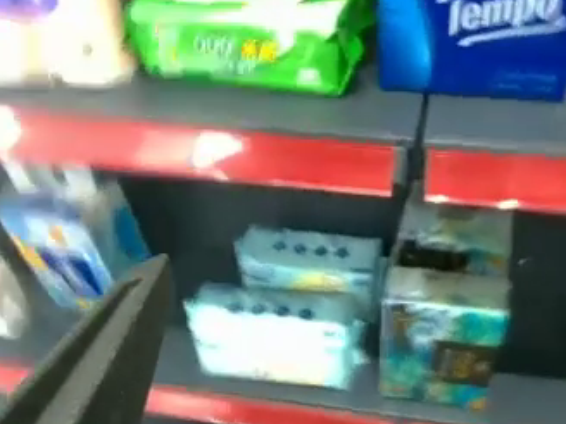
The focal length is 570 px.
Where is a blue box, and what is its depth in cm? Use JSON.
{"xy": [480, 35], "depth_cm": 44.1}
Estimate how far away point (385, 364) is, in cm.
67.9
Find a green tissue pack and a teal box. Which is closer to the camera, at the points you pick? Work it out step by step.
Green tissue pack: pixel (266, 31), depth ≈ 45.7 cm
Teal box: pixel (78, 238), depth ≈ 71.8 cm
Comparison: 45.7 < 71.8
Answer: green tissue pack
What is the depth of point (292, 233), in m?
0.809
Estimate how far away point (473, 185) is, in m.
0.431
